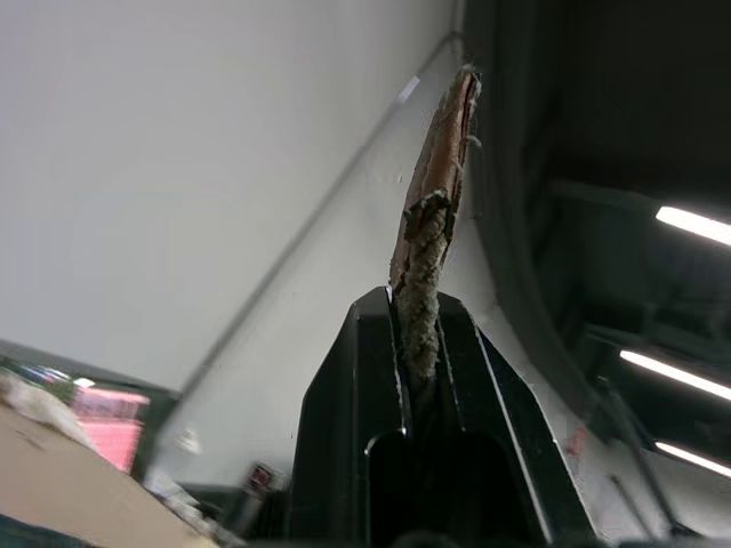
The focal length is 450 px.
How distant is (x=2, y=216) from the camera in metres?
0.733

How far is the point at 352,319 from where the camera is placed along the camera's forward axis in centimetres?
7.3

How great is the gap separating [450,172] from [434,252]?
1.4 centimetres

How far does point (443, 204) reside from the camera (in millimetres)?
69

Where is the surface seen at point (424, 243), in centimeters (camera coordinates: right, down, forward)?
(0.9, -0.5, 6.9)

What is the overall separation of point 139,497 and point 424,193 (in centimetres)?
79.6

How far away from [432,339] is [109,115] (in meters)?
0.932

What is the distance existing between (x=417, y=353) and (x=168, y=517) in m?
0.789

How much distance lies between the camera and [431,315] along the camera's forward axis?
7.0 centimetres

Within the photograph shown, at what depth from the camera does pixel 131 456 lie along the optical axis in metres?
0.981

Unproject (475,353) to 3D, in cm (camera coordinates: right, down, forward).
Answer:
(1.6, 1.2, 6.6)

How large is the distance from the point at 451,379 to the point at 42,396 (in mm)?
816

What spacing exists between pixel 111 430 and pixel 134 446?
0.112 m

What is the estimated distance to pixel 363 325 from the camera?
71 mm

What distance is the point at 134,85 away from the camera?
816mm

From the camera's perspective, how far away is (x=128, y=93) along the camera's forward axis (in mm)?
815

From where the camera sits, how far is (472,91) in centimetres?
8.0

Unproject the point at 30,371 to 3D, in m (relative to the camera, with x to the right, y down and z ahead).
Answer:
(-0.659, 0.193, 0.866)
